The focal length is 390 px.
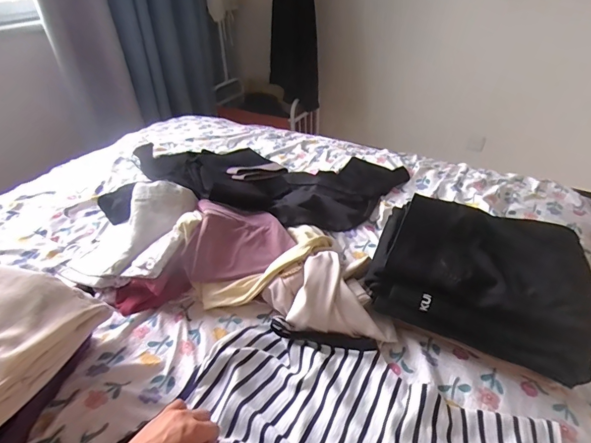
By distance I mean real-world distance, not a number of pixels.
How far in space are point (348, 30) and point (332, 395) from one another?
1.970m

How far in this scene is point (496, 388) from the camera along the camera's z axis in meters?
0.593

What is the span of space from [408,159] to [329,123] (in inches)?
47.83

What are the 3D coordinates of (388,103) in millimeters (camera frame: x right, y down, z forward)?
(531, -674, 2194)

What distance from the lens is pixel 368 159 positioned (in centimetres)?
118.3

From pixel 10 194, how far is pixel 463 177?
1.271 m

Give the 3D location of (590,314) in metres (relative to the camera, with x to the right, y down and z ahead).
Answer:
(0.386, 0.122, 0.508)

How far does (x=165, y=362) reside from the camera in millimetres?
651

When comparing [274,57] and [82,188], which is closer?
[82,188]

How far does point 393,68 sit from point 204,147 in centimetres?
130.4

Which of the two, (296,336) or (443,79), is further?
(443,79)

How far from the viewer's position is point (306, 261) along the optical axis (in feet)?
2.296

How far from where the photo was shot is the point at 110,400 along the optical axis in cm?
59.5

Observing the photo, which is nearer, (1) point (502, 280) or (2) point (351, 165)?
(1) point (502, 280)

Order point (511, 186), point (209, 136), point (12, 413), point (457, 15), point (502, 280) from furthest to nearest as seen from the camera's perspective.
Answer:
point (457, 15) > point (209, 136) > point (511, 186) > point (502, 280) > point (12, 413)

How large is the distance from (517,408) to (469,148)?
5.813ft

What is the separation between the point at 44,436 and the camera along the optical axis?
547 millimetres

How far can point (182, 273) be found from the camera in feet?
2.384

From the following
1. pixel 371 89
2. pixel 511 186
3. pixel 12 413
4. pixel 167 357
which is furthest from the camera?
pixel 371 89

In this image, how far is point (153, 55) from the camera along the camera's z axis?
6.574ft

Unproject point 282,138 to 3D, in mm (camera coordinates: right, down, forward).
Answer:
(-45, -290, 1350)

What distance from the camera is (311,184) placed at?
101.4 cm

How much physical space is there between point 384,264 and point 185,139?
3.183ft
